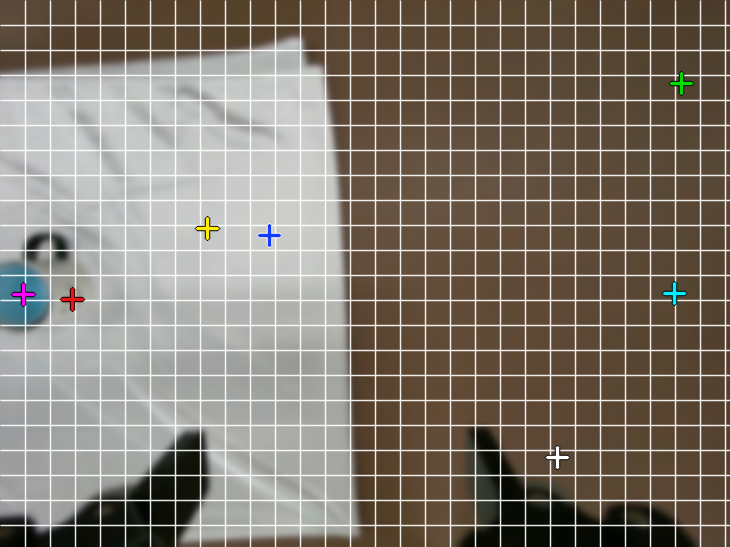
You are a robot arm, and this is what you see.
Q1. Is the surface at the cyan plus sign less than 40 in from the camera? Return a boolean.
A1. True

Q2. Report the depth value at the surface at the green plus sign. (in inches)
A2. 23.1 in

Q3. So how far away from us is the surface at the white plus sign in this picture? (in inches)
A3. 25.6 in

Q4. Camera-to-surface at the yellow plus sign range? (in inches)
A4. 24.3 in

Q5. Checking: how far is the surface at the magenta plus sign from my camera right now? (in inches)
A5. 21.3 in

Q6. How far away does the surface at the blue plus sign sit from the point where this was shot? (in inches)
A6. 24.3 in

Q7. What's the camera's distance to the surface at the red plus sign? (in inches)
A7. 23.1 in

